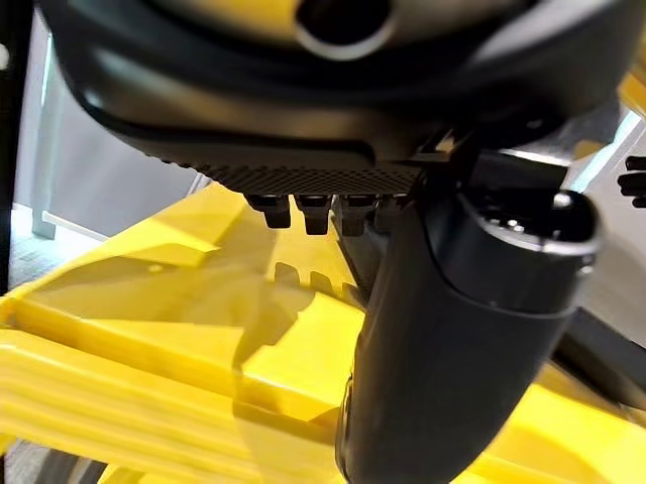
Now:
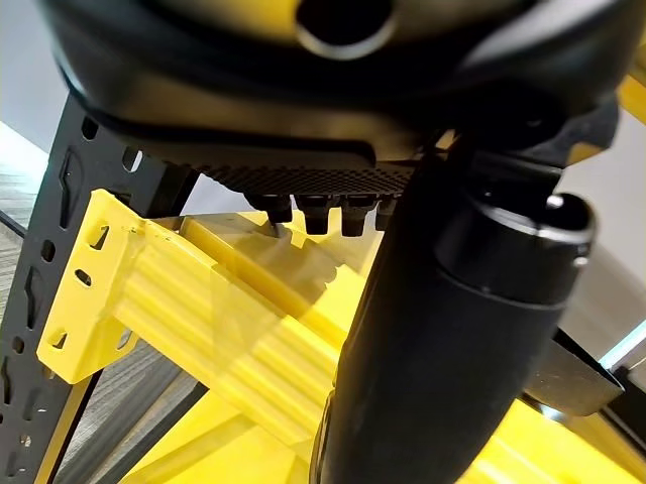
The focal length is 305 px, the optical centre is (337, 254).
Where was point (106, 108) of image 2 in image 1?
on the gripper
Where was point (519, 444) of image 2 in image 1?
hidden
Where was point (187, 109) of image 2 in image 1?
on the gripper
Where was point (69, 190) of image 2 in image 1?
out of view
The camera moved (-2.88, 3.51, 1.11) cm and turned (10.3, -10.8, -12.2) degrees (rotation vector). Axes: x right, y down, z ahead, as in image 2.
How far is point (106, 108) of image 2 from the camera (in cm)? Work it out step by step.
In image 1: it moves with the camera, so can't triangulate
Estimated depth ≈ 5.5 cm
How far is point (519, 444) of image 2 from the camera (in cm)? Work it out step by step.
In image 1: hidden, so can't triangulate
Estimated depth ≈ 17.2 cm
